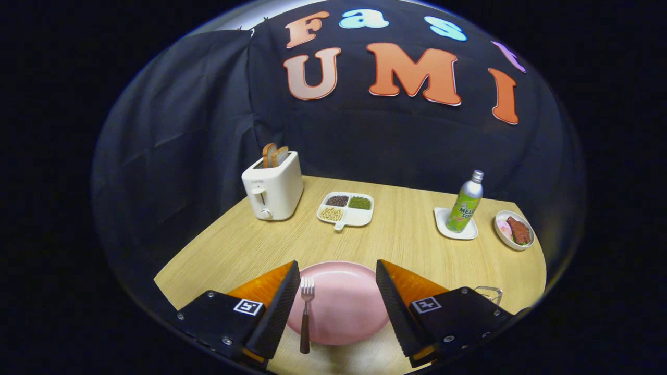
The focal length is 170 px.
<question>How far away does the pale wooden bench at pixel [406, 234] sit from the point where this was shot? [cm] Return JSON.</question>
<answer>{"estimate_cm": 40.4}</answer>
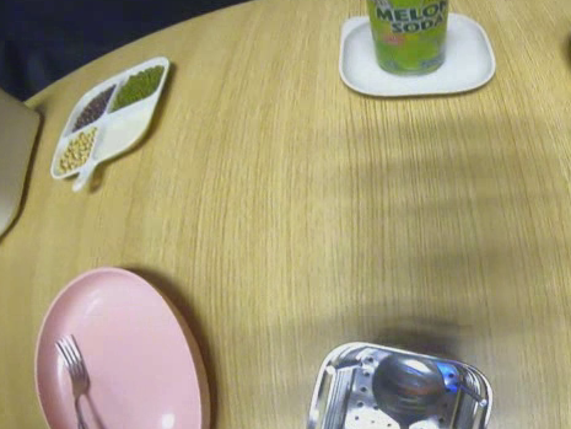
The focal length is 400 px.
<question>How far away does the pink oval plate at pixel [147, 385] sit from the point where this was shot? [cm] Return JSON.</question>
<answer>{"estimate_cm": 28.7}</answer>
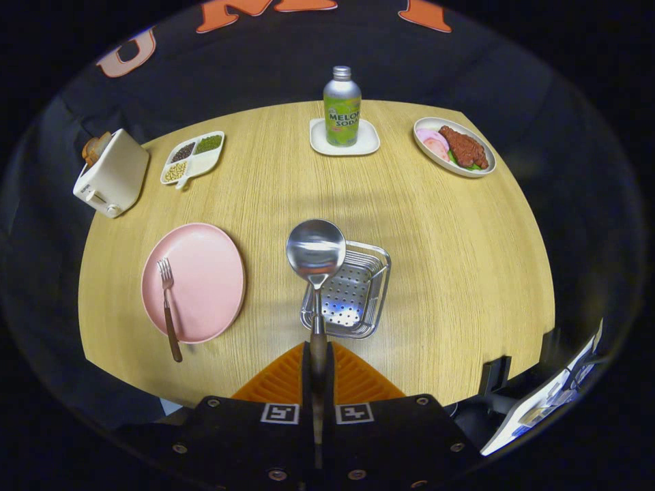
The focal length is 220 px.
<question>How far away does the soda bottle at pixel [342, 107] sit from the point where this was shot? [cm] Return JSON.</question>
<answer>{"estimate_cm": 28.4}</answer>
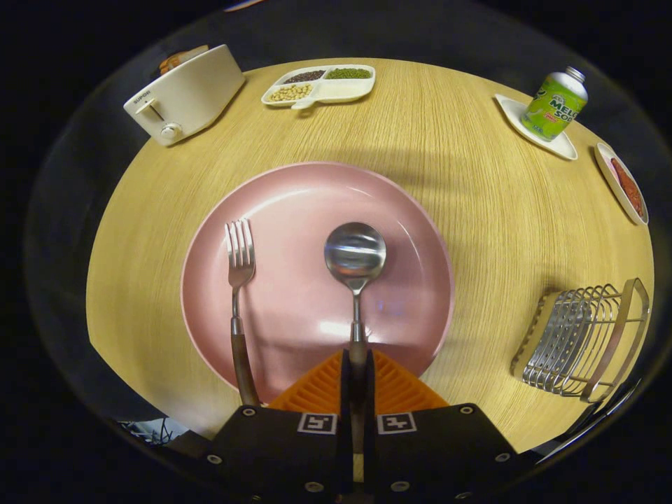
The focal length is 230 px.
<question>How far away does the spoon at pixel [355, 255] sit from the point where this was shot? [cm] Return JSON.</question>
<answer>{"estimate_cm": 15.6}</answer>
